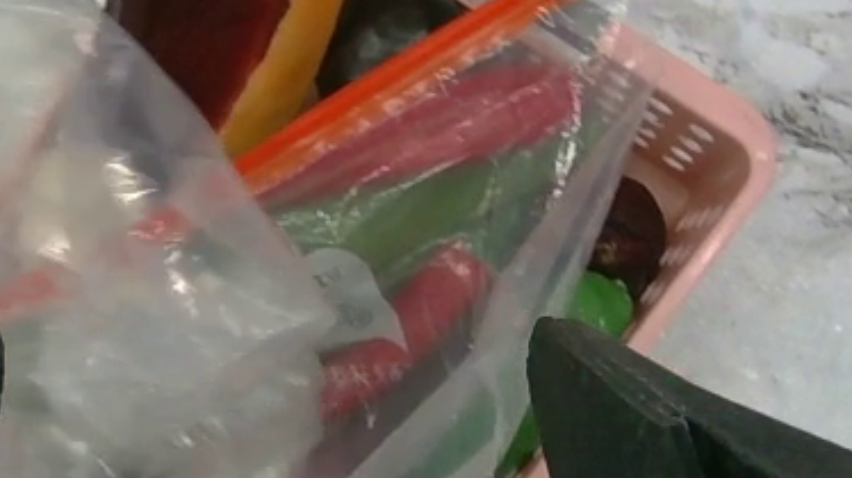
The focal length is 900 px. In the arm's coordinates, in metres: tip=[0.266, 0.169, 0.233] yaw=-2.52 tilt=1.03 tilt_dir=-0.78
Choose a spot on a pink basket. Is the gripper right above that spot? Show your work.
Pink basket: pixel (702, 158)
Spot straight below the gripper: (398, 337)
Error right in the image ≈ 0.099 m
Error up in the image ≈ 0.057 m
Image right, in the arm's axes = (cos(yaw), sin(yaw)) = (cos(-2.52), sin(-2.52)) = (-0.813, -0.582)
Image up, in the arm's axes = (-sin(yaw), cos(yaw)) = (0.582, -0.813)
Move = error right * image right + error up * image up = 0.099 * (-0.813, -0.582) + 0.057 * (0.582, -0.813) = (-0.047, -0.104) m
New position = tip + move = (0.266, 0.169) + (-0.047, -0.104) = (0.219, 0.065) m
Distance to move = sqrt((-0.047)^2 + (-0.104)^2) = 0.114 m
Lined up (within 0.02 m)? 0.114 >= 0.02, so no
